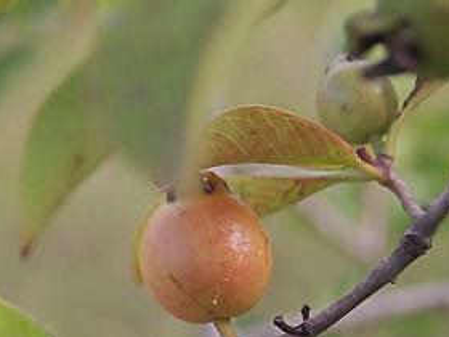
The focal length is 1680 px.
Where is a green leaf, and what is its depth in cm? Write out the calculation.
Pixel: (58, 154)
Edge pixels: (26, 254), (85, 66)
Size in the image = √((85 − 26)² + (254 − 66)²) = 197 px
Actual size ≈ 3.8 cm
Distance = focal length × actual size ÷ size in the image = 1680 × 3.8 ÷ 197 = 32.4 cm
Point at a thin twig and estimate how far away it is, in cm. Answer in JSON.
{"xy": [406, 241], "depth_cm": 26.8}
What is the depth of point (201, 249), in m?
0.275
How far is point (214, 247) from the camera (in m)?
0.276
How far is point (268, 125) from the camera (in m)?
0.267
